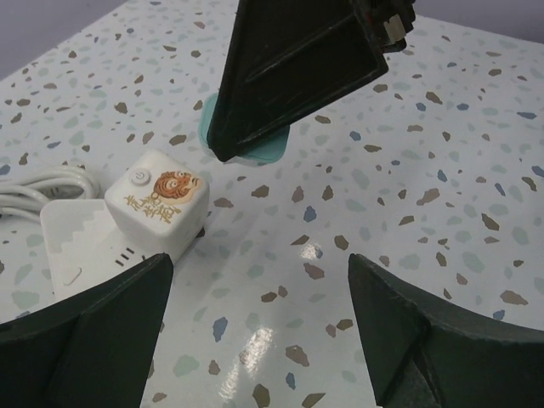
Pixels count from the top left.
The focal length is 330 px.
What's the lateral misalignment of the white socket block at column 157, row 203 relative to the jaws, in inches? left 2.9
Would the hand remain short of the white socket block at column 157, row 203 following a 6in forward move along its axis? No
